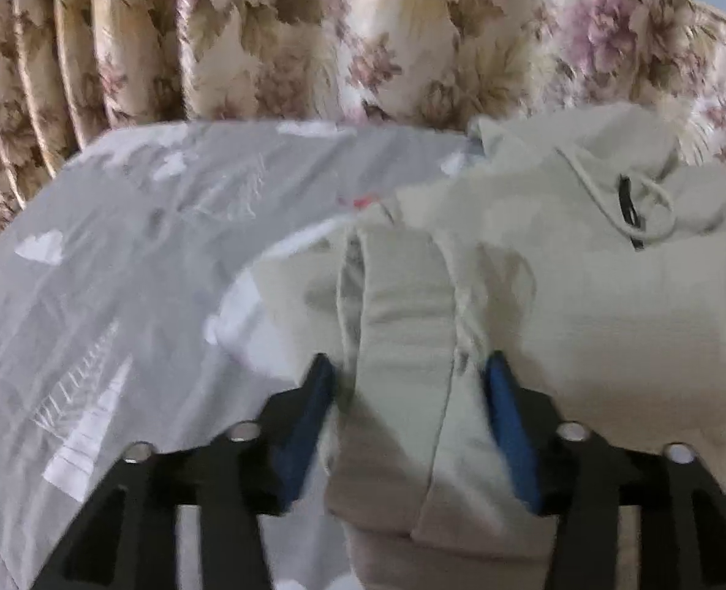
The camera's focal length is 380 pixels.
**Question:** Depth reading at the floral curtain at [345, 30]?
Options: 645 millimeters | 443 millimeters | 305 millimeters | 938 millimeters
**Answer:** 305 millimeters

**Question:** Depth reading at the grey printed bed sheet at [100, 300]?
Options: 56 millimeters | 104 millimeters | 192 millimeters | 353 millimeters
**Answer:** 192 millimeters

**Question:** Depth reading at the bunched sleeve cuff at [407, 325]?
Options: 126 millimeters | 220 millimeters
**Answer:** 126 millimeters

**Question:** Depth reading at the pale beige hooded sweatshirt at [621, 300]?
Options: 219 millimeters | 131 millimeters
**Answer:** 131 millimeters

**Question:** Depth reading at the spot at pixel [261, 359]?
Options: 174 millimeters | 45 millimeters | 23 millimeters | 89 millimeters
**Answer:** 174 millimeters

